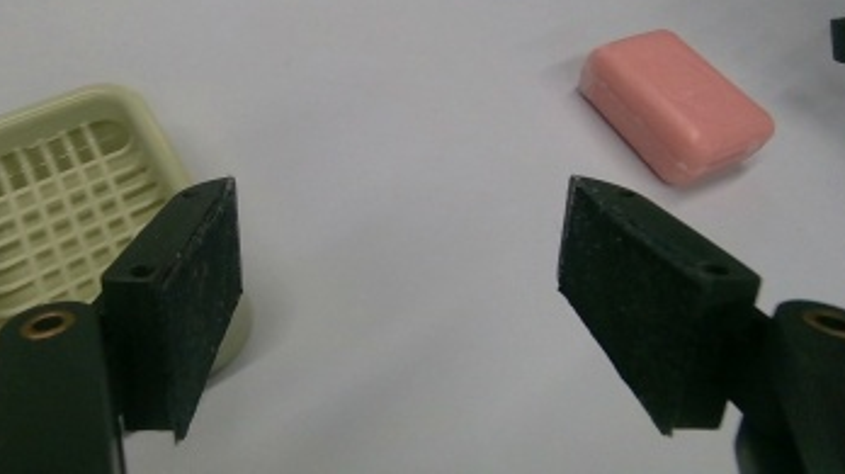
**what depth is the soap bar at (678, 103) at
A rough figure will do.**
It's roughly 24 cm from the lens.

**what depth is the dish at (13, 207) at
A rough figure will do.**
It's roughly 20 cm from the lens.

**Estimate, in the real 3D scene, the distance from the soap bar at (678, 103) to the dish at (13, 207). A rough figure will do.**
That's roughly 28 cm.

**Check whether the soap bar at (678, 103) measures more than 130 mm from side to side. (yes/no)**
no

